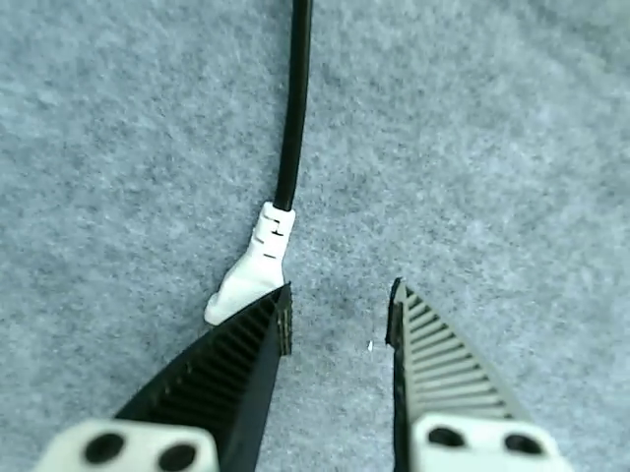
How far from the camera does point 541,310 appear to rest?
13.9 centimetres

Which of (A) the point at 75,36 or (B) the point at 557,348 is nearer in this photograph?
(A) the point at 75,36

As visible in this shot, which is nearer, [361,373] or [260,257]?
[260,257]

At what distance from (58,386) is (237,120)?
0.116m

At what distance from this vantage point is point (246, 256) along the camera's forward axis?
13.3cm

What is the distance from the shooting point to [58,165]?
4.87 inches

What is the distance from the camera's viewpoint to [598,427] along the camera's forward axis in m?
0.160

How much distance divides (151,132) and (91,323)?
6.9 cm

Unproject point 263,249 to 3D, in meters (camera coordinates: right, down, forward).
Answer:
(-0.015, 0.004, 0.131)

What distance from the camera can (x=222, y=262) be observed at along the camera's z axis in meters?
0.135

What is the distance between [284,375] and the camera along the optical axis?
0.501 feet

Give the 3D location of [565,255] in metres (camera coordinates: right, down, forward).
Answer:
(0.074, 0.006, 0.132)

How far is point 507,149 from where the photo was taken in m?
0.119

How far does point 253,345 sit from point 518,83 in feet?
0.302

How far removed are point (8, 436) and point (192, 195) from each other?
12.7 centimetres

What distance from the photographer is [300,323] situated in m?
0.144

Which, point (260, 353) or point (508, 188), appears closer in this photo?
point (260, 353)
